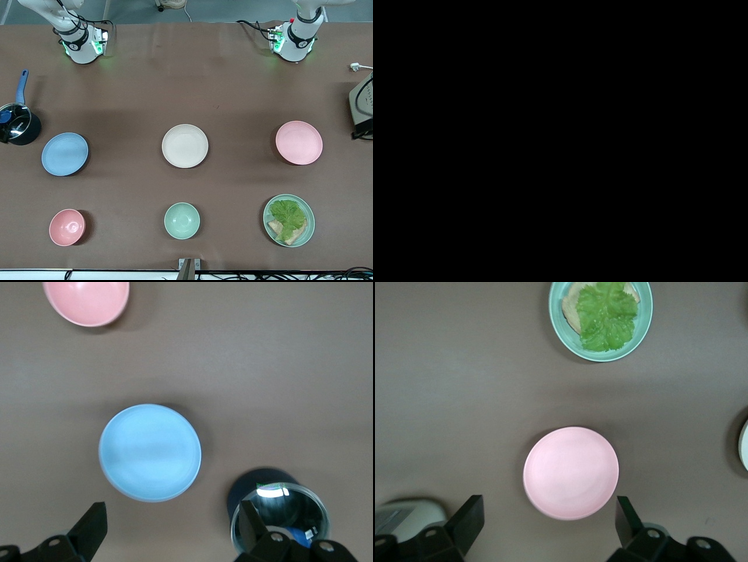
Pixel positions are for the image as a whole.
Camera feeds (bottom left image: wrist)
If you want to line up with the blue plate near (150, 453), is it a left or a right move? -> Left.
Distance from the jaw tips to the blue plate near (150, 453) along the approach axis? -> 27.7 cm.
